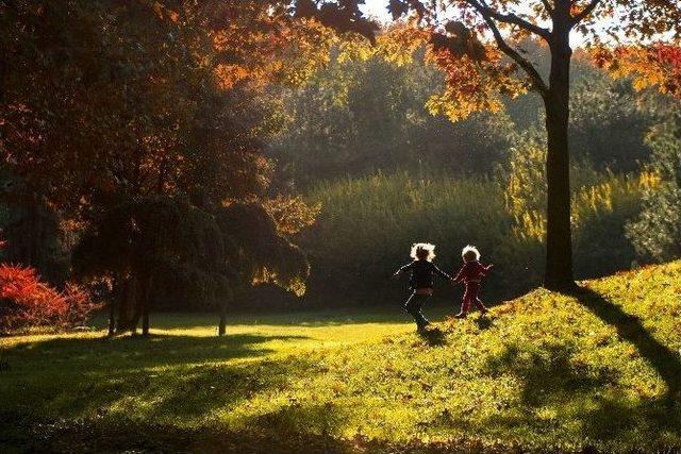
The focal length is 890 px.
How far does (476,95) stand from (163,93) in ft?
26.0

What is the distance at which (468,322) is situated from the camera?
17.8 meters

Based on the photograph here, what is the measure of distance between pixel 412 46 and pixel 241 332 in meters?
15.5

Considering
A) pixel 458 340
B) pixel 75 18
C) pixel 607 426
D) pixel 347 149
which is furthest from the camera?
pixel 347 149

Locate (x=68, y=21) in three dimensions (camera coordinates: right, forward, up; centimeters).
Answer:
(-403, 1317, 304)

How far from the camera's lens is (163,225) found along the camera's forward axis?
1008 inches

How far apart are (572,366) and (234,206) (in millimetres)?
19139

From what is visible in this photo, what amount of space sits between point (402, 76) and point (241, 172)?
42.7 metres

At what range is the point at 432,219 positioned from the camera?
163 feet

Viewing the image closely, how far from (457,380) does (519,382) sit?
1.13m

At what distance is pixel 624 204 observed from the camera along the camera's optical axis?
43.1 metres

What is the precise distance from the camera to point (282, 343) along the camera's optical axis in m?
25.3

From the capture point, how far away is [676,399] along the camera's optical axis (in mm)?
10641

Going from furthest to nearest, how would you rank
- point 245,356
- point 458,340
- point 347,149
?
1. point 347,149
2. point 245,356
3. point 458,340

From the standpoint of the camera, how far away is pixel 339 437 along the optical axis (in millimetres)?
10297

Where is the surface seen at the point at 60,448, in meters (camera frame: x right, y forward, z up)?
(-3.21, 10.20, -2.54)

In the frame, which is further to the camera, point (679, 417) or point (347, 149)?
point (347, 149)

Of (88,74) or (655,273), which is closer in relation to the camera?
(88,74)

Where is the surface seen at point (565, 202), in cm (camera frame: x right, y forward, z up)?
(467, 1845, 51)

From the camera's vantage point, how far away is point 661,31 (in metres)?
19.5

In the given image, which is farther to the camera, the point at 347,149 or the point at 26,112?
the point at 347,149

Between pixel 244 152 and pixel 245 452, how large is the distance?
22.0 metres

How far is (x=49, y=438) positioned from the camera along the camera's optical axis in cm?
1081
